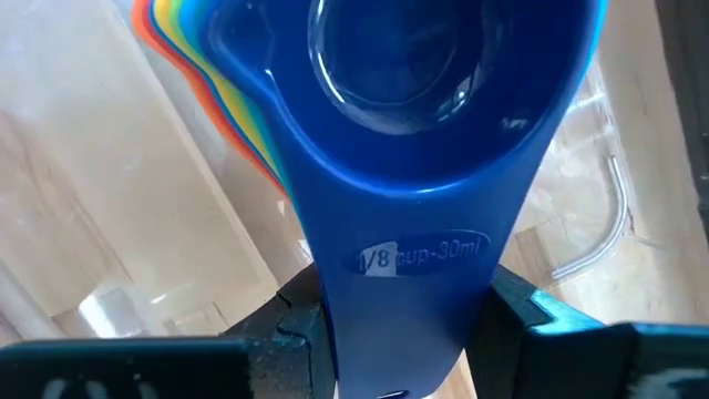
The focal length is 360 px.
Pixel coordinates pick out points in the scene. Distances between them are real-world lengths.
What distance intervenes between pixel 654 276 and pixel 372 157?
16.5 centimetres

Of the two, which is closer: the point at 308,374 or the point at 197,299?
the point at 308,374

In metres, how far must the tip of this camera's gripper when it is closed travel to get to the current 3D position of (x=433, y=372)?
0.032

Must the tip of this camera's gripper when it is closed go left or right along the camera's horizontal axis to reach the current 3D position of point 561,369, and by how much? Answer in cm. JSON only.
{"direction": "right", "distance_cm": 1.8}

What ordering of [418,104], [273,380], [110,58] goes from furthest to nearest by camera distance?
[110,58], [418,104], [273,380]

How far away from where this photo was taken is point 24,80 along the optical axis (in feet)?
0.414

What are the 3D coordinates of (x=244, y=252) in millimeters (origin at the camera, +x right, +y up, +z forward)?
(-47, -21, 145)

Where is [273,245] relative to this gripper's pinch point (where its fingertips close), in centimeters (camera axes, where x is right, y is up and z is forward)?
(-4.6, 0.0, 3.6)

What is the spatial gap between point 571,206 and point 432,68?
0.377ft

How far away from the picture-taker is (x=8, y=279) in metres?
0.141

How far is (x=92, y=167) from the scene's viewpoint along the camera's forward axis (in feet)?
0.440

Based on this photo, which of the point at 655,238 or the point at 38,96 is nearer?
the point at 38,96

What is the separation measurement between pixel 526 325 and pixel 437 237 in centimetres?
2.1

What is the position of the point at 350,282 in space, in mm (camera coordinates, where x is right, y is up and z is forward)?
(-2, -16, 69)

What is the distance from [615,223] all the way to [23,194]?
0.237 m

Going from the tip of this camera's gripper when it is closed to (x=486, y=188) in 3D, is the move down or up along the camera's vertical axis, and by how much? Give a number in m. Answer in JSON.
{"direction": "up", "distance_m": 0.021}

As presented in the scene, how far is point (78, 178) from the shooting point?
0.442 ft

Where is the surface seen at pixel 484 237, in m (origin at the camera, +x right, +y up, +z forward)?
(0.023, -0.007, 0.068)

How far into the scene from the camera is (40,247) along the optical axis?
0.139 metres

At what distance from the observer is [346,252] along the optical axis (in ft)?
0.215

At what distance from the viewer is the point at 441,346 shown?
0.275 ft

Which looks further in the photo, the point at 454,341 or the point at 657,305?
the point at 657,305

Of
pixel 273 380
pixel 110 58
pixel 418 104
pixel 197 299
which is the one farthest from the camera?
pixel 197 299

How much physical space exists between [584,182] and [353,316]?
122 millimetres

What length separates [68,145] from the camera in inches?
5.19

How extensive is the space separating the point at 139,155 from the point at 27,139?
0.040 metres

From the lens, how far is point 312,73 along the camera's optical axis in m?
0.061
